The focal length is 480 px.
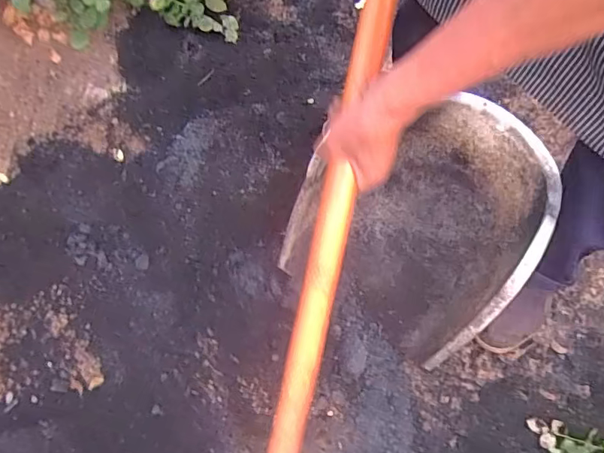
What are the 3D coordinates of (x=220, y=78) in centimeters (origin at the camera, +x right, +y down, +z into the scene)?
(-15.8, -28.7, 94.0)

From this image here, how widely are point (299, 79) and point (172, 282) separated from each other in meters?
0.49

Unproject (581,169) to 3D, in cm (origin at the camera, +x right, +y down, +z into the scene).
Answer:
(36.0, -7.3, 62.4)

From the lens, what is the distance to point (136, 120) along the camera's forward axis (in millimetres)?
923

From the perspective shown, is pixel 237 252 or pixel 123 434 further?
pixel 237 252

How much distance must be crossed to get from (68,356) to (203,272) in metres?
0.26

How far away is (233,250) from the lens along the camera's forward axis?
87.8cm

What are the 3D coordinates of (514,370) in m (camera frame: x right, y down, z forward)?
(0.359, 0.244, 0.819)

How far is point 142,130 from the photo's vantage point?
0.92 meters

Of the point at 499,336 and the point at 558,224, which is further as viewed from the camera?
the point at 499,336

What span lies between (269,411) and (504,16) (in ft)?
2.08

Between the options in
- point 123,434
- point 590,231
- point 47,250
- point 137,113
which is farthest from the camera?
point 137,113

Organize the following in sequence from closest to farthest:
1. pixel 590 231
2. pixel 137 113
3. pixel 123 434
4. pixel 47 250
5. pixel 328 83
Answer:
pixel 590 231 → pixel 123 434 → pixel 47 250 → pixel 137 113 → pixel 328 83

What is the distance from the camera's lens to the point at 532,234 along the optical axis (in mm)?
756

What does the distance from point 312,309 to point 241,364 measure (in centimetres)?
34.1

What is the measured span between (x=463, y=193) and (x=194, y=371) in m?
0.59

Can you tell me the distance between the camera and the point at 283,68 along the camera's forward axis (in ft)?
3.27

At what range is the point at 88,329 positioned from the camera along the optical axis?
0.81 m

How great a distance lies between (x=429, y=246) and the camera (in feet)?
2.93

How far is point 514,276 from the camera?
28.47 inches

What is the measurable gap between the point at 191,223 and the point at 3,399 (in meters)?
0.42

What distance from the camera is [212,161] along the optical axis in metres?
0.88

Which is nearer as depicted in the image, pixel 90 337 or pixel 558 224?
pixel 558 224
